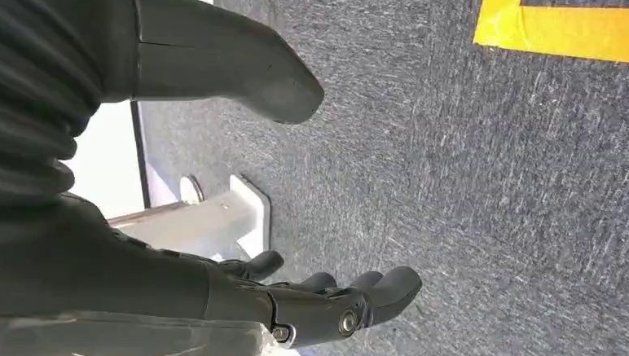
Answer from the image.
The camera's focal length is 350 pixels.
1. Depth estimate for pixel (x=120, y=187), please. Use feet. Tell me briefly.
Estimated at 7.7 feet.
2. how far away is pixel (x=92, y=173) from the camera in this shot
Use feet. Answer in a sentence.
I'd estimate 7.2 feet.
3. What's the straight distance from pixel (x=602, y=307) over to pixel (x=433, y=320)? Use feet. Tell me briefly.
Close to 1.1 feet.
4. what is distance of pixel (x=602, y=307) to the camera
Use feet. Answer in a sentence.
The camera is 1.7 feet from pixel (x=602, y=307).
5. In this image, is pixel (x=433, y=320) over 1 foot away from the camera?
yes
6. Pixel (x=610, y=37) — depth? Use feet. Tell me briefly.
Looks like 1.4 feet.
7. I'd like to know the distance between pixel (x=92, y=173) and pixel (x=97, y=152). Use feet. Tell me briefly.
0.5 feet or so.
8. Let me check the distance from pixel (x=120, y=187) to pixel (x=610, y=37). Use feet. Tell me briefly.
Looks like 8.4 feet.
